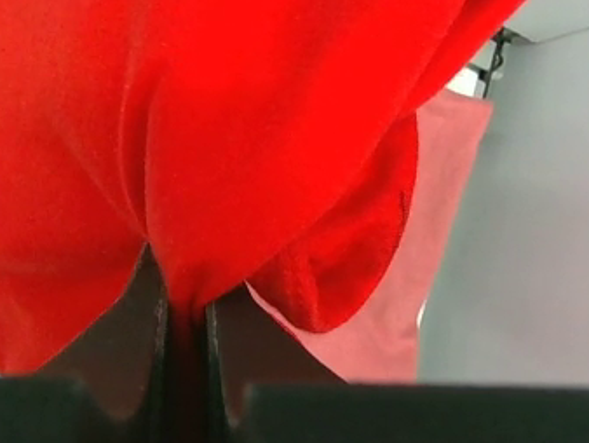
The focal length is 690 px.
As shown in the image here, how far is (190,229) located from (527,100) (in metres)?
0.401

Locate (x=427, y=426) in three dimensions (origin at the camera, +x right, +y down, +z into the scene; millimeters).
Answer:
(6, 10, 34)

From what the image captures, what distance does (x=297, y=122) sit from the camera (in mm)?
111

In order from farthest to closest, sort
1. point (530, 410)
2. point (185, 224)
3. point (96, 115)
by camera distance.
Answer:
point (96, 115)
point (185, 224)
point (530, 410)

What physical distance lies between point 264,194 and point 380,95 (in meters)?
0.025

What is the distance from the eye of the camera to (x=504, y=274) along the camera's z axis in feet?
1.432

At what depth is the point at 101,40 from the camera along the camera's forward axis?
0.141 meters

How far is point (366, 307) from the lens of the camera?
390 mm

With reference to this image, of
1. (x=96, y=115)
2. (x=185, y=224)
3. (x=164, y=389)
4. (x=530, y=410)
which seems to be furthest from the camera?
(x=96, y=115)

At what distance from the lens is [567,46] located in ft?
1.476

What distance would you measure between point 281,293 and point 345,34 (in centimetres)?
4.6

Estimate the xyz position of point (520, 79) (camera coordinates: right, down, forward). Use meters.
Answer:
(0.150, -0.096, 0.476)

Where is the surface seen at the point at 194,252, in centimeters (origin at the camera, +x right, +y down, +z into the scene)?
(-1.6, 0.5, 10.7)

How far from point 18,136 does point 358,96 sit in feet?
0.287

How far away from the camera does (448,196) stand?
414 millimetres

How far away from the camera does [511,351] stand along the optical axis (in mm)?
416

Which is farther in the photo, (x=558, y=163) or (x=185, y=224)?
(x=558, y=163)

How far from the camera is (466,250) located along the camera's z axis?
0.471 metres

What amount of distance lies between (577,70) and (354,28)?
365mm

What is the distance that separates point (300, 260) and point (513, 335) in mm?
322

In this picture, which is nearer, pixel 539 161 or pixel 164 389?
pixel 164 389

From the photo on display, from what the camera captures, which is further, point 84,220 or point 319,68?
point 84,220

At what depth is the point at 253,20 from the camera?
0.121 metres
